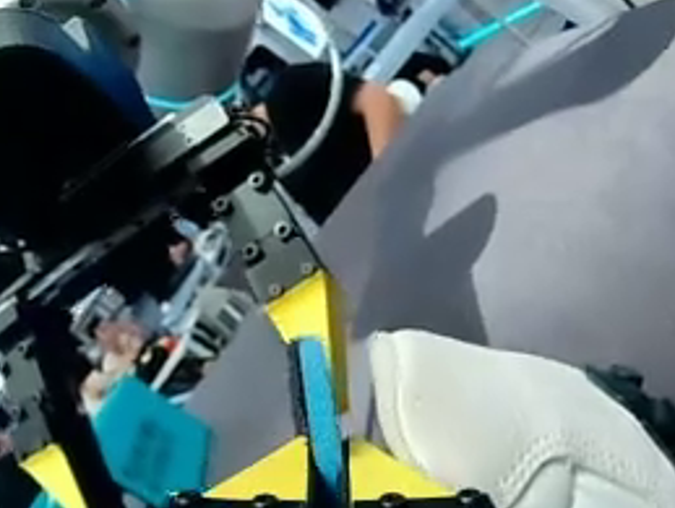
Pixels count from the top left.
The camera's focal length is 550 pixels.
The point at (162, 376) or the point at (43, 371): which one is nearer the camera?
The point at (43, 371) is closer to the camera.
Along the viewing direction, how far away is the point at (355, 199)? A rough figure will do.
91 cm.
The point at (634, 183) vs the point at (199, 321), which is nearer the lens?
Closer: the point at (634, 183)
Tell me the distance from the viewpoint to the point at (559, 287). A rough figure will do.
About 28 cm.
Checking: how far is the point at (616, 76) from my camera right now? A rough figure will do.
Maybe 36 cm.
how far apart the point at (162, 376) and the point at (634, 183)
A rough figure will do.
Straight line: 194 cm.
